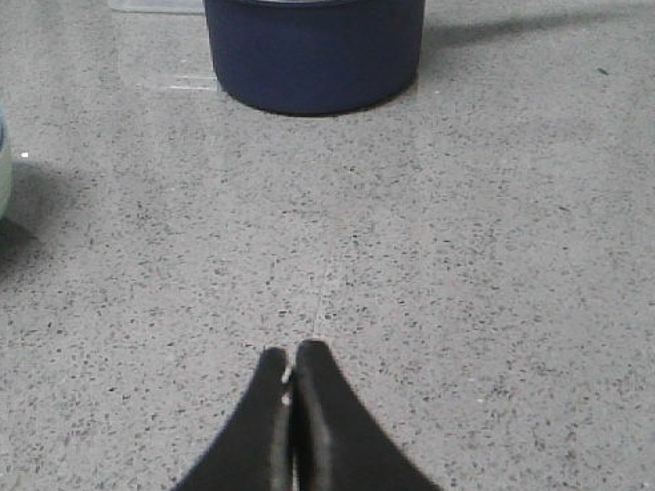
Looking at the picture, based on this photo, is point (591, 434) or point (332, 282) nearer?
point (591, 434)

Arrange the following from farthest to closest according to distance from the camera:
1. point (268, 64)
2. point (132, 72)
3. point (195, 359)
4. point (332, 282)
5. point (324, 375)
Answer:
1. point (132, 72)
2. point (268, 64)
3. point (332, 282)
4. point (195, 359)
5. point (324, 375)

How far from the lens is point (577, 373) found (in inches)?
11.42

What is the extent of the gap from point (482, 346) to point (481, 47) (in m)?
0.308

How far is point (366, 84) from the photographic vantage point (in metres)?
0.445

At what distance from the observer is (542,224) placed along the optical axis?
36.3cm

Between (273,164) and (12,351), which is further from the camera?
(273,164)

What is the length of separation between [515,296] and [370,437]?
0.254 m

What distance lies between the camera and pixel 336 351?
0.299 meters

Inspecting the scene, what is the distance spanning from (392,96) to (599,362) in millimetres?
246

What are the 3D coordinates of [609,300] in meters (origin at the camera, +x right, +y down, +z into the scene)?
(0.132, 0.025, 0.321)

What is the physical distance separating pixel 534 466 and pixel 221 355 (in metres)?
0.136

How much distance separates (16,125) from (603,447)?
412mm

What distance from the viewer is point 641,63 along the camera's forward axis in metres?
0.498

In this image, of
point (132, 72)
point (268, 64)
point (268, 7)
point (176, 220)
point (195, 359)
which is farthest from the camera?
point (132, 72)

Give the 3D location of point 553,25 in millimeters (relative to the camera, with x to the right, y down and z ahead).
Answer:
(187, -182, 552)

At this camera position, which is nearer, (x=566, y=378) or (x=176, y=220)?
(x=566, y=378)

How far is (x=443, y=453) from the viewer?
0.860ft

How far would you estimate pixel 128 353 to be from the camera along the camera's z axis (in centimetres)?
30.0

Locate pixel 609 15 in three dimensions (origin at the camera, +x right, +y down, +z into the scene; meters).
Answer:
(0.236, -0.194, 0.562)

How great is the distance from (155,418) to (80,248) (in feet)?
0.407

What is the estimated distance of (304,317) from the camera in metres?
0.315

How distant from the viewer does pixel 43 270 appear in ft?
1.123
